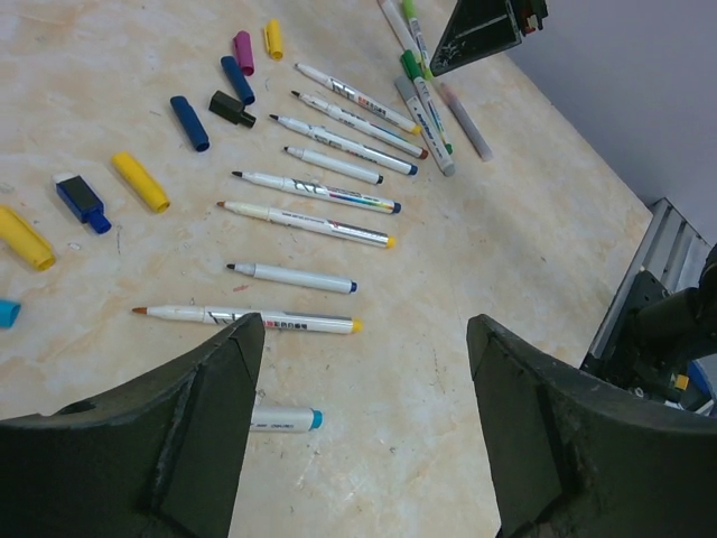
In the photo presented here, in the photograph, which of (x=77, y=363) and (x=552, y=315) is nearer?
(x=77, y=363)

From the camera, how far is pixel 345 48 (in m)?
0.446

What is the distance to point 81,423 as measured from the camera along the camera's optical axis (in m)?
0.060

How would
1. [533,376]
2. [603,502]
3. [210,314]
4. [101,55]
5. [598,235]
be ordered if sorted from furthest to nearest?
1. [598,235]
2. [101,55]
3. [210,314]
4. [533,376]
5. [603,502]

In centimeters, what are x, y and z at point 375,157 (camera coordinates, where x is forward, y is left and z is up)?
(37.8, -1.0, 9.7)

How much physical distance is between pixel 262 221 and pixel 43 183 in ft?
0.415

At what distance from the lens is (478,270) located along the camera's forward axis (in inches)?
15.13

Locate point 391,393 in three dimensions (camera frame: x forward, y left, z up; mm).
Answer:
(287, -18, -81)

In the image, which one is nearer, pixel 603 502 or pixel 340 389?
pixel 603 502

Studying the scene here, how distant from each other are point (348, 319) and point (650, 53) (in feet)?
1.913

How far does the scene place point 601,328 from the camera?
42.8 cm

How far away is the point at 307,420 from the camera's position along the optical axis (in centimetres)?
24.2

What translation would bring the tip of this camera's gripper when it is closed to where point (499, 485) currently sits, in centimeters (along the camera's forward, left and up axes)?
(-3.5, -3.4, -3.7)

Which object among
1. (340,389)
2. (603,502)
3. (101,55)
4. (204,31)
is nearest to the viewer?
(603,502)

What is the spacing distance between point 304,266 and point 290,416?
0.103 metres

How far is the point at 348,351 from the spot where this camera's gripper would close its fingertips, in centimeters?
14.3

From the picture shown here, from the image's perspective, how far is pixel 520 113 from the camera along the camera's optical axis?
56.4 centimetres

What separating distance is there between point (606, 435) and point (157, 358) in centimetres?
22.3

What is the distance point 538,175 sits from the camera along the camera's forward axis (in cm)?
51.2

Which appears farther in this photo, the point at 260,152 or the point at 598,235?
the point at 598,235

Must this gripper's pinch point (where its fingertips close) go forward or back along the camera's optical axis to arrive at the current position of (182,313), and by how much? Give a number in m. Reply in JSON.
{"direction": "forward", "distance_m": 0.092}

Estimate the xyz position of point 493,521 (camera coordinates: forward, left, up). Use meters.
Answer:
(0.279, -0.083, -0.162)

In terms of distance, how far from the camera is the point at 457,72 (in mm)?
535

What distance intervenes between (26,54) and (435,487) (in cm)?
37.7

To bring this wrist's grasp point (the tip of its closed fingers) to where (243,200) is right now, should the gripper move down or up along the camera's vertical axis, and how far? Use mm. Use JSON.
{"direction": "up", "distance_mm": 67}

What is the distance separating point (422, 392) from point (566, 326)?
18.5 cm

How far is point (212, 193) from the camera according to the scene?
0.294 meters
